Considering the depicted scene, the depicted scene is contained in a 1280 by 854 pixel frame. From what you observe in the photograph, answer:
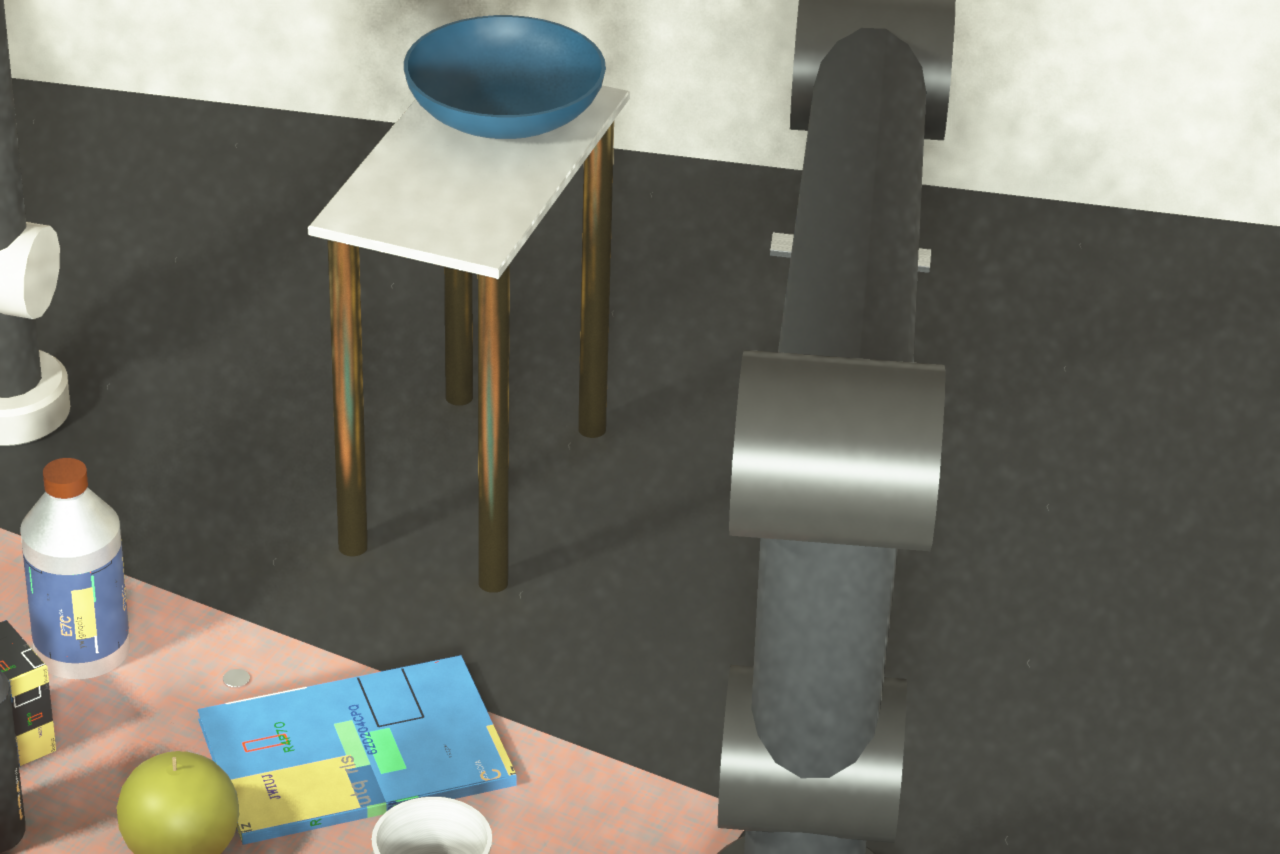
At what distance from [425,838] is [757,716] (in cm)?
26.6

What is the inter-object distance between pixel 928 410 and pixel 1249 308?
3.494ft

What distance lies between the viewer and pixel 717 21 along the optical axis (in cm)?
283.7

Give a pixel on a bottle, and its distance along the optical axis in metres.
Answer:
[75,576], 2.273 metres

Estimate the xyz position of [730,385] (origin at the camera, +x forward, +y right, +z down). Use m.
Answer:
(2.642, 0.074, -0.034)

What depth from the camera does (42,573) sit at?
7.467 feet

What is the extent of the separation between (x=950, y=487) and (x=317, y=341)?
0.539 metres

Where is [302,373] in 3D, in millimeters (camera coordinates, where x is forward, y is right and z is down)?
(2639, -274, -43)

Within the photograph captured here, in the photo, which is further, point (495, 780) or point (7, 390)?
point (7, 390)

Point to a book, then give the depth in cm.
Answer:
(355, 748), 226.3 cm

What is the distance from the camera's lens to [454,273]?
253.4cm

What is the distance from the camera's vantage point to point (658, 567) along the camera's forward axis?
245.1cm

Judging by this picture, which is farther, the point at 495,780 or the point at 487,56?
the point at 487,56

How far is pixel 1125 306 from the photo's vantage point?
9.022ft

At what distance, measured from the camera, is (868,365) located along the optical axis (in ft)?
5.846

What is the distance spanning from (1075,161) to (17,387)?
0.946 meters

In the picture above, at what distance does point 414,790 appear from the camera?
7.319 ft

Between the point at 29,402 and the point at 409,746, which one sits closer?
the point at 409,746

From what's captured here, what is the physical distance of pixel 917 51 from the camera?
2294mm
